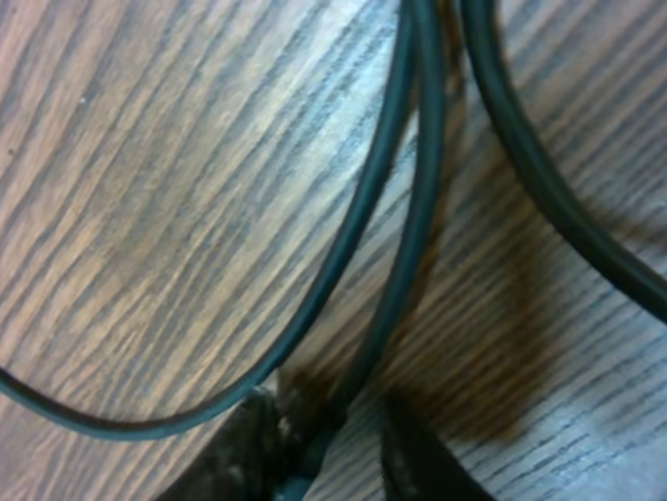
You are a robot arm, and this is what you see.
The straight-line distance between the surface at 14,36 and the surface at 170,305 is 7 cm.
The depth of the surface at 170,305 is 11 cm.
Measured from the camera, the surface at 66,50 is 10 cm away.
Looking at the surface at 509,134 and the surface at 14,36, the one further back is the surface at 14,36.
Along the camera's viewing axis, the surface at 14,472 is 15 cm out.
